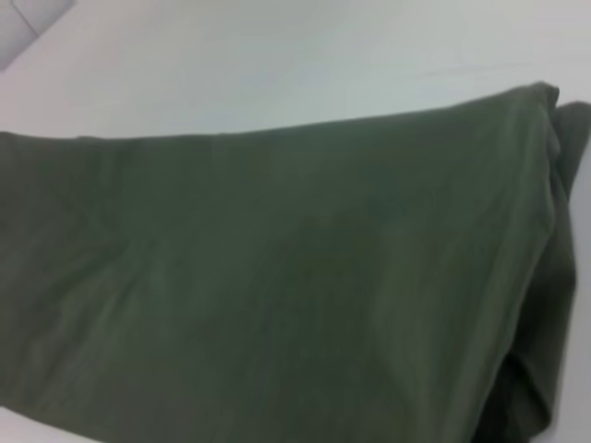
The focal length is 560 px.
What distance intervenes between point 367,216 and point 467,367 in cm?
10.9

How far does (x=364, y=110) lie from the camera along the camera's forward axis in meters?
0.398

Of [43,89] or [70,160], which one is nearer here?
[70,160]

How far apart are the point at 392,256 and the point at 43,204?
1.075 ft

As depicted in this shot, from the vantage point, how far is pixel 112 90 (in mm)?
625

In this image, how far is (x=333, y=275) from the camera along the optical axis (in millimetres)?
288

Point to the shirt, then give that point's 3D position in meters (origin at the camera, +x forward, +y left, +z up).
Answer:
(278, 278), at (0.303, 0.012, -0.030)

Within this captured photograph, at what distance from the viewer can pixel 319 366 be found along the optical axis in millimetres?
254

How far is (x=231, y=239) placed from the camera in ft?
1.124

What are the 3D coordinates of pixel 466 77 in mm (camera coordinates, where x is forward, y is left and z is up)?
(376, -111, 97)

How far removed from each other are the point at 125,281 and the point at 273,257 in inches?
4.18

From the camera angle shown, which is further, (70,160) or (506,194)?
(70,160)

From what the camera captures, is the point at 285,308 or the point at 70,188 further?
the point at 70,188

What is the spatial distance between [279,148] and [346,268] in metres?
0.136

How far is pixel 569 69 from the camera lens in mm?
339

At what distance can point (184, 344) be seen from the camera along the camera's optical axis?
29.7 centimetres

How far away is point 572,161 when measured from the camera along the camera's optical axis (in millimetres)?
283

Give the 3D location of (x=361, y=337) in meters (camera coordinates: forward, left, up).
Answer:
(0.256, -0.028, -0.052)
